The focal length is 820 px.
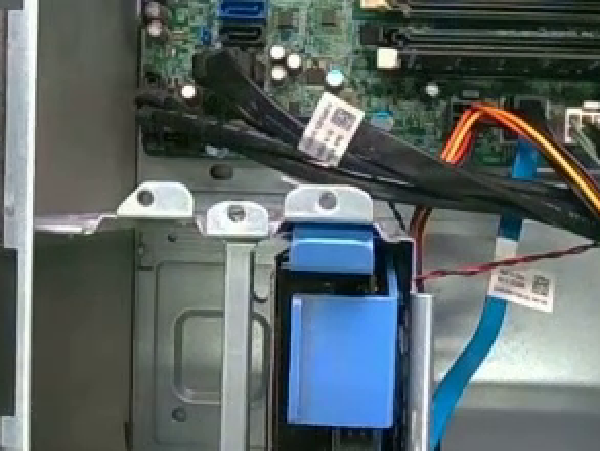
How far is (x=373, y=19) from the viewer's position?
0.964 ft

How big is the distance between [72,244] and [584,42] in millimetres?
186

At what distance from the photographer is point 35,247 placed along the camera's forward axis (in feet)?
0.52

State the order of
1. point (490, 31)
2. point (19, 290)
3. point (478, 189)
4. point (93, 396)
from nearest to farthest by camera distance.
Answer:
point (19, 290)
point (478, 189)
point (93, 396)
point (490, 31)

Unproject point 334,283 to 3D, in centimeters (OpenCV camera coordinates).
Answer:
(0.7, 1.2, 16.5)

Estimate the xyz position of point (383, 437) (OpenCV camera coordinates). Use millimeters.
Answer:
(18, 45, 171)

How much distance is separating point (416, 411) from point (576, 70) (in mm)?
162

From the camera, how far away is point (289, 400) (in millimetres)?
162

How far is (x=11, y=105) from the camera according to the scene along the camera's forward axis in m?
0.15

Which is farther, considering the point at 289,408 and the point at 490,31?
the point at 490,31

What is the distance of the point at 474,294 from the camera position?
12.34 inches

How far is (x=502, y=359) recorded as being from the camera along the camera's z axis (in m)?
0.32

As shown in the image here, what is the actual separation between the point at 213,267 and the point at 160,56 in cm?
8.3

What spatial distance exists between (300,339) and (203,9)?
0.18m

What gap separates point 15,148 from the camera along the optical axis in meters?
0.15

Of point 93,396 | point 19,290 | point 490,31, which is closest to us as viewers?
point 19,290

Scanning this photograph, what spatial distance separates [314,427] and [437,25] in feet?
0.57

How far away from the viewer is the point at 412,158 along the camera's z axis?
0.767ft

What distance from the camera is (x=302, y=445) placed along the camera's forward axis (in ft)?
0.55

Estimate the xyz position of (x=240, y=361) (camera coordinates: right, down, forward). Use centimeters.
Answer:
(-1.2, 2.8, 16.5)

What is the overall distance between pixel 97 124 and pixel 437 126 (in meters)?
0.12

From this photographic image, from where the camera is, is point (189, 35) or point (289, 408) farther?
point (189, 35)

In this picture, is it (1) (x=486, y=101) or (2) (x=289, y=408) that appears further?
(1) (x=486, y=101)
